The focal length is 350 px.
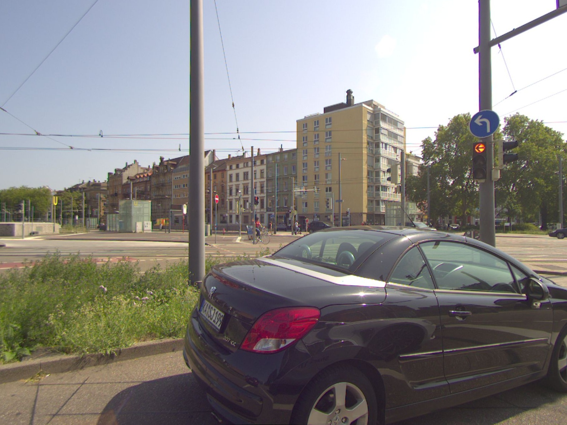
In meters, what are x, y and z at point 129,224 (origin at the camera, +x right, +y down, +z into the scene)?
(-20.22, 1.45, 45.01)

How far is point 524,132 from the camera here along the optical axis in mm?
60865

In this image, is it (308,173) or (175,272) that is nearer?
(175,272)

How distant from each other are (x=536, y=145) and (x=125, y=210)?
210 feet

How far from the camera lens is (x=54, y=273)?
578cm

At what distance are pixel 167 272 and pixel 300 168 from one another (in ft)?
225

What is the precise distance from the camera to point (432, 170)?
63.2 m

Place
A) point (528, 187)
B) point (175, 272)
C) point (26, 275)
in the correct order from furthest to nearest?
point (528, 187) > point (175, 272) > point (26, 275)

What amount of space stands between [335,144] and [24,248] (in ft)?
193

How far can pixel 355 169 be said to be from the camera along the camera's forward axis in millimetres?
66344

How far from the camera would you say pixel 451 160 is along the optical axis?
62107 millimetres

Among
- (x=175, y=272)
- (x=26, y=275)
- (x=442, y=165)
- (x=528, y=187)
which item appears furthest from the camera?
(x=442, y=165)

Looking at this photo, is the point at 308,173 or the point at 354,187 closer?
the point at 354,187

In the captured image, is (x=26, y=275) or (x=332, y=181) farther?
(x=332, y=181)

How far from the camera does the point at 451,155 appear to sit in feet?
206

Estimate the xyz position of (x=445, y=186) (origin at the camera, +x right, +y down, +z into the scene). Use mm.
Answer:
(28838, -4392, 63730)

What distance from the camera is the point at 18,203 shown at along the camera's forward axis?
31.5 meters

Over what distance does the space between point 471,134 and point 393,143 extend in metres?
68.7

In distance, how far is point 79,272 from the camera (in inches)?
219

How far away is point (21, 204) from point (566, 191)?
7761 cm

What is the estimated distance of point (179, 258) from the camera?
24.7ft

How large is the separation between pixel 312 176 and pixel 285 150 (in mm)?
9554

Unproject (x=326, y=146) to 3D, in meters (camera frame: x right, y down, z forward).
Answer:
(8.73, -12.73, 70.96)
